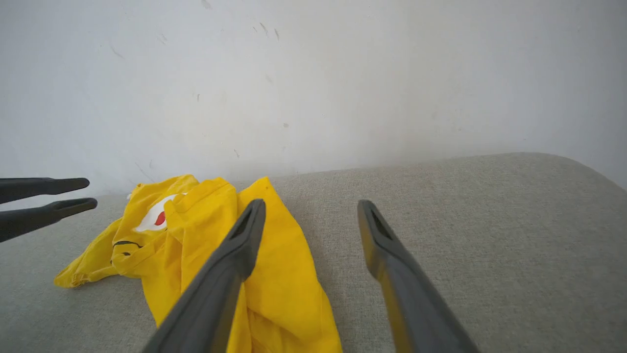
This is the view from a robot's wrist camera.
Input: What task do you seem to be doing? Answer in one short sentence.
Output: I seem to be handling a crumpled yellow cloth, perhaps to pick it up or fold it.
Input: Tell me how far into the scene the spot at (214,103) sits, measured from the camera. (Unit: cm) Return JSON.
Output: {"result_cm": 46.1}
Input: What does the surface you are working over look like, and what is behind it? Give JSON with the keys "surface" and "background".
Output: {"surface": "grey, fabric-like", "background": "whitish wall with some marks"}
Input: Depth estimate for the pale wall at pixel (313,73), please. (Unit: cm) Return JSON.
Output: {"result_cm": 40.5}
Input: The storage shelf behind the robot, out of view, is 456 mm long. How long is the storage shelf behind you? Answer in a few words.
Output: 456 mm
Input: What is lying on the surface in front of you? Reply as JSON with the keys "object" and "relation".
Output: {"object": "crumpled yellow cloth", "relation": "on the surface"}
